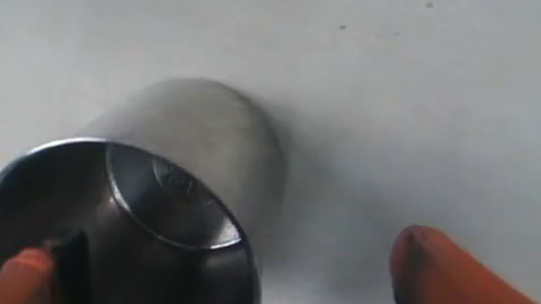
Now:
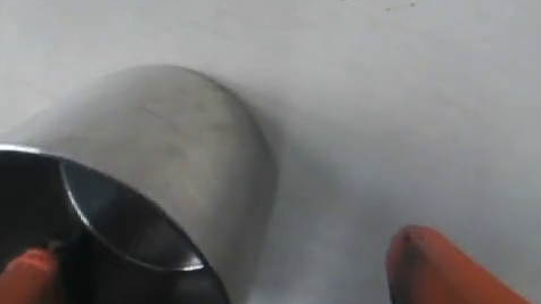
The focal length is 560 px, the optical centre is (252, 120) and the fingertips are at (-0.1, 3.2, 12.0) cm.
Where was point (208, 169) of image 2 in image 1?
[235, 161]
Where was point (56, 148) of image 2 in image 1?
[118, 137]
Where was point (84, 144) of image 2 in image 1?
[139, 134]
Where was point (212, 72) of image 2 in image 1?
[235, 85]
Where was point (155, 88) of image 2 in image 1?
[191, 95]
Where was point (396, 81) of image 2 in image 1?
[384, 95]
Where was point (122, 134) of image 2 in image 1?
[170, 130]
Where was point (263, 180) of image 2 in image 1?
[276, 174]
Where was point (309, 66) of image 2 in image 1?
[314, 81]
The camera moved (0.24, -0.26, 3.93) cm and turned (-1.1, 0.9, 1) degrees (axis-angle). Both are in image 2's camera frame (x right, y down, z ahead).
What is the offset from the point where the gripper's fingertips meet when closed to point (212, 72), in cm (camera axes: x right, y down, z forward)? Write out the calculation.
Match in image 1: (235, 85)
Lens distortion: small
Corrected for the turn = (235, 85) rotated by (1.1, -0.9, -1) degrees = (225, 75)
Disparity in x = 225 − 212 = 13 px
Pixels from centre = 225 − 252 = -27 px
Depth = (focal length × move right − pixels from centre × move ahead) / disparity = (560 × 0.24 − (-27) × 3.93) / 13 = (134.4 − (-106.11)) / 13 = 240.51 / 13 = 18.5 cm
Right of the camera = (x − centre x) × depth / focal length = (212 − 252) × 18.5 / 560 = -1.3 cm
Down from the camera = (y − centre y) × depth / focal length = (72 − 120) × 18.5 / 560 = -1.6 cm
From the fingertips = (right, down, depth) − fingertips = (-1.3, -1.6, 18.5) − (-0.1, 3.2, 12.0) = (-1.2, -4.8, 6.5) cm
Would closing now pinch that exact spot? no
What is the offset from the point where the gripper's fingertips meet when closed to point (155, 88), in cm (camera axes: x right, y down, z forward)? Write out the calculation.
Match in image 1: (191, 95)
Lens distortion: small
Corrected for the turn = (191, 95) rotated by (1.1, -0.9, -1) degrees = (181, 85)
Disparity in x = 181 − 155 = 26 px
Pixels from centre = 181 − 252 = -71 px
Depth = (focal length × move right − pixels from centre × move ahead) / disparity = (560 × 0.24 − (-71) × 3.93) / 26 = (134.4 − (-279.03)) / 26 = 413.43 / 26 = 15.9 cm
Right of the camera = (x − centre x) × depth / focal length = (155 − 252) × 15.9 / 560 = -2.8 cm
Down from the camera = (y − centre y) × depth / focal length = (88 − 120) × 15.9 / 560 = -0.9 cm
From the fingertips = (right, down, depth) − fingertips = (-2.8, -0.9, 15.9) − (-0.1, 3.2, 12.0) = (-2.7, -4.1, 3.9) cm
Would closing now pinch that exact spot? no
